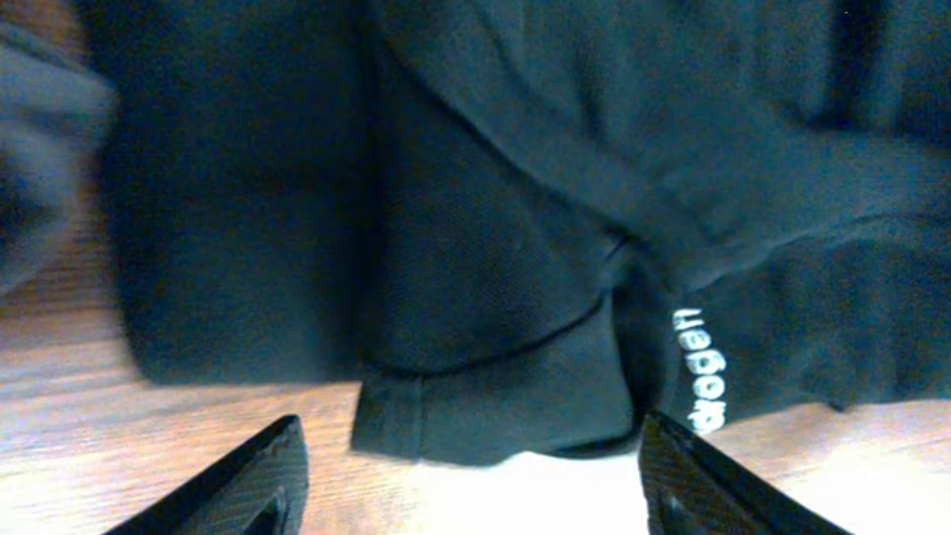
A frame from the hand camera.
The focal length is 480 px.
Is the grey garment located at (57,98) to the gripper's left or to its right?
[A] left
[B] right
[A]
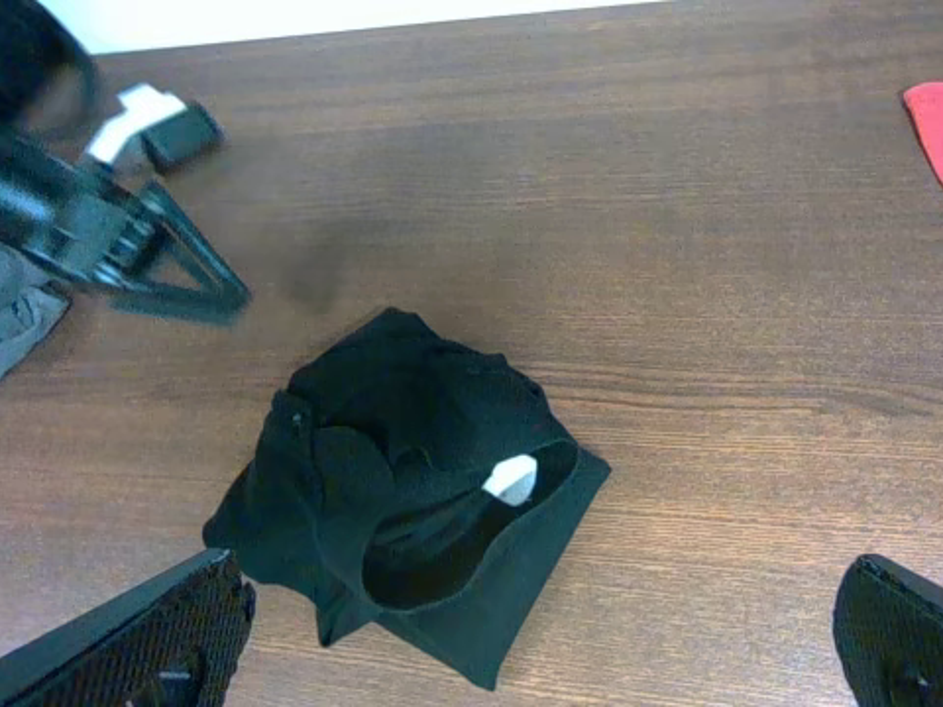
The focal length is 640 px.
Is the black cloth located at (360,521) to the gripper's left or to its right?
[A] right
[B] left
[B]
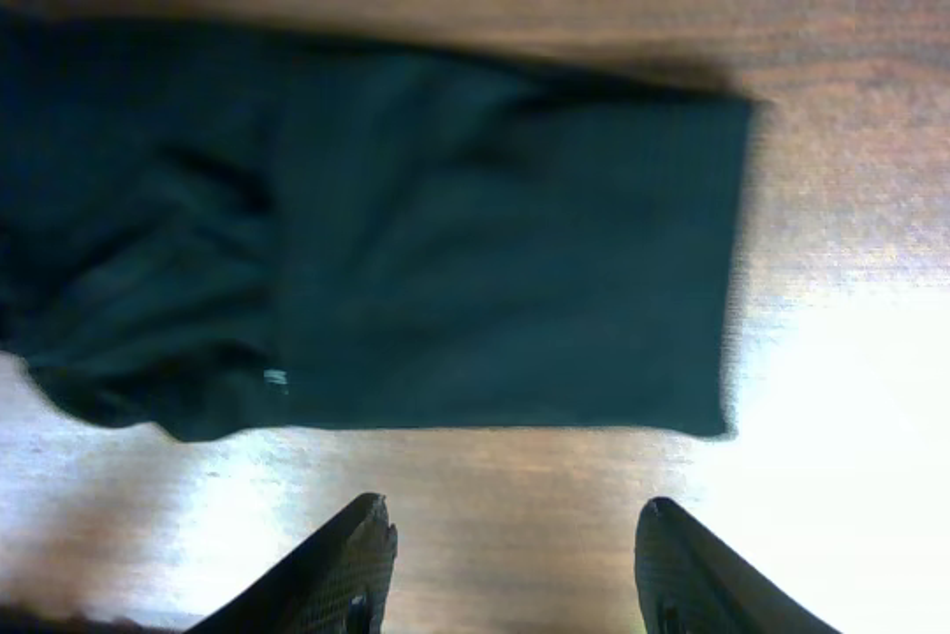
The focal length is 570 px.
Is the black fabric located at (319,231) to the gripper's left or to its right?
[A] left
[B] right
[A]
